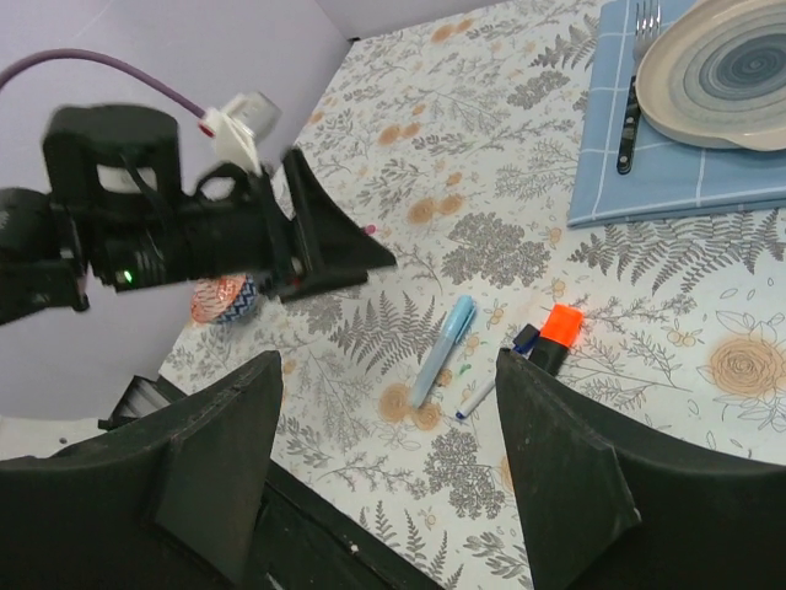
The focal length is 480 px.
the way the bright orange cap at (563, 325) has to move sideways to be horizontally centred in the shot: left.
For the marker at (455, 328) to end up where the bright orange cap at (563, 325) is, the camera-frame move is 8.2 centimetres to the right, 0.6 centimetres up and 6.0 centimetres back.
